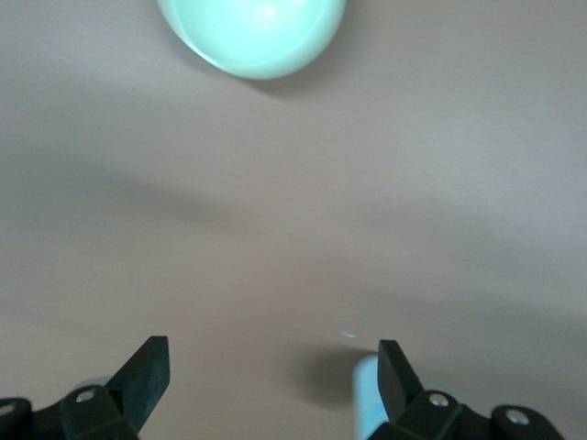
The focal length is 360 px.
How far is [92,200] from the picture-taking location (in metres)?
0.36

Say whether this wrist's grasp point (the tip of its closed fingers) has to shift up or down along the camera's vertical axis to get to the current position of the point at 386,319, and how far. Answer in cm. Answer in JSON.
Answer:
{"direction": "down", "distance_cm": 4.2}

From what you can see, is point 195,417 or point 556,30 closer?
point 556,30

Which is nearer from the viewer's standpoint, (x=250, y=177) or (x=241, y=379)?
(x=250, y=177)

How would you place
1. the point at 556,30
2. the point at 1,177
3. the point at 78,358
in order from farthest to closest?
the point at 78,358 → the point at 1,177 → the point at 556,30

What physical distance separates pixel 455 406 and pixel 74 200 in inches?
15.09

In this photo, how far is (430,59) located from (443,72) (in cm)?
1.7

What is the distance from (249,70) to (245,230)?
154 mm

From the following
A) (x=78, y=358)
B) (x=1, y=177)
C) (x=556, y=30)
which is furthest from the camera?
(x=78, y=358)

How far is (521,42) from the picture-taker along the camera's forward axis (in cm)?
31.8

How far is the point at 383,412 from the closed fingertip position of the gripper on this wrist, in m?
0.22

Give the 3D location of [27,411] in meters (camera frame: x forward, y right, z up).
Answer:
(0.098, -0.075, -0.052)

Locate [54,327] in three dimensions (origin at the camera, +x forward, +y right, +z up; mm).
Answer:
(397, -272, -117)

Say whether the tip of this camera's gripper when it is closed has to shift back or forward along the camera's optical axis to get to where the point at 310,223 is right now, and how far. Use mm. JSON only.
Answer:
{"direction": "forward", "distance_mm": 198}

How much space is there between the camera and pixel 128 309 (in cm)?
38.9

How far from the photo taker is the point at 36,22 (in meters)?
0.32

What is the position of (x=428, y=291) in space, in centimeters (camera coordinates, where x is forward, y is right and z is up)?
(37.9, 14.1, -7.2)

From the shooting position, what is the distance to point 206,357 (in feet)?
1.32

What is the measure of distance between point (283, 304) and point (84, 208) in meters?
0.23

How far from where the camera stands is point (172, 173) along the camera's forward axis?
0.35 meters

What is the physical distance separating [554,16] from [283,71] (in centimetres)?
24.9

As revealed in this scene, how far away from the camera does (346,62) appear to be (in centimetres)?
32.3

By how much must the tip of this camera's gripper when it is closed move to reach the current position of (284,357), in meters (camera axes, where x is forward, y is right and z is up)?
(0.237, -0.003, -0.088)

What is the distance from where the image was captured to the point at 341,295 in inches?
15.03

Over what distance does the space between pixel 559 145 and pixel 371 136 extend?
0.595 feet

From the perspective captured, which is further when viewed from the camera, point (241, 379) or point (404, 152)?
point (241, 379)

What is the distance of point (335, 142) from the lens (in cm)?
34.2
